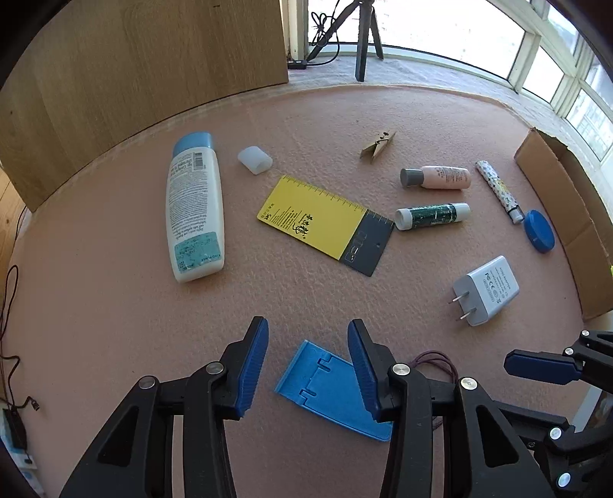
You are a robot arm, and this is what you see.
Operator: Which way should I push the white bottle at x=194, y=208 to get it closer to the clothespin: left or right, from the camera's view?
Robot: right
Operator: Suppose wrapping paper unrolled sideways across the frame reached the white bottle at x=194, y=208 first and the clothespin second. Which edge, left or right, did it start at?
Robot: left
